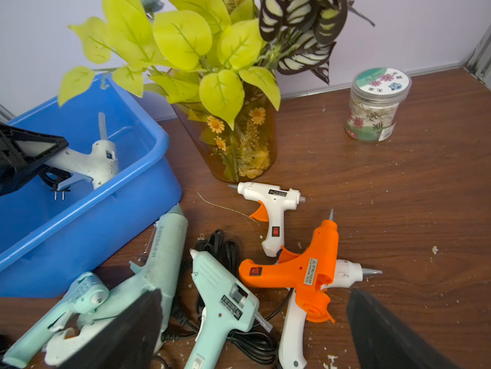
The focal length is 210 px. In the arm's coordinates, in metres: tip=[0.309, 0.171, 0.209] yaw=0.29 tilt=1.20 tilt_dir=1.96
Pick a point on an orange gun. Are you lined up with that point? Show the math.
Orange gun: at (300, 271)
Spot straight below the gripper: (289, 348)
Offset right in the picture ≈ 0.022 m
Offset up in the picture ≈ 0.062 m
Picture right, in the arm's axes = (cos(yaw), sin(yaw)) = (cos(0.29), sin(0.29)) = (0.958, 0.286)
Picture up, in the arm's axes = (-sin(yaw), cos(yaw)) = (-0.286, 0.958)
Move = offset right × picture right + offset up × picture up = 0.022 × (0.958, 0.286) + 0.062 × (-0.286, 0.958) = (0.003, 0.066) m
New position = tip + move = (0.309, 0.171) + (0.003, 0.066) = (0.312, 0.237) m
Distance to move = √(0.003² + 0.066²) = 0.066 m
Lined up (within 0.02 m)? 0.066 ≥ 0.02, so no
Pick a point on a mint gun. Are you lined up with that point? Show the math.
Mint gun: at (219, 293)
Spot straight below the gripper: (289, 348)
Offset right in the picture ≈ -0.071 m
Offset up in the picture ≈ 0.045 m
Picture right, in the arm's axes = (cos(yaw), sin(yaw)) = (cos(0.29), sin(0.29)) = (0.958, 0.286)
Picture up, in the arm's axes = (-sin(yaw), cos(yaw)) = (-0.286, 0.958)
Move = offset right × picture right + offset up × picture up = -0.071 × (0.958, 0.286) + 0.045 × (-0.286, 0.958) = (-0.081, 0.023) m
New position = tip + move = (0.309, 0.171) + (-0.081, 0.023) = (0.228, 0.194) m
Distance to move = √((-0.081)² + 0.023²) = 0.084 m
Lined up (within 0.02 m)? 0.084 ≥ 0.02, so no
